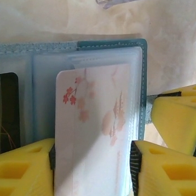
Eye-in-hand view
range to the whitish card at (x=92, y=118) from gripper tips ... 1.5 cm
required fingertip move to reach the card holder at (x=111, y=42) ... 0.9 cm to the right; 3.3 cm up; 4.8 cm forward
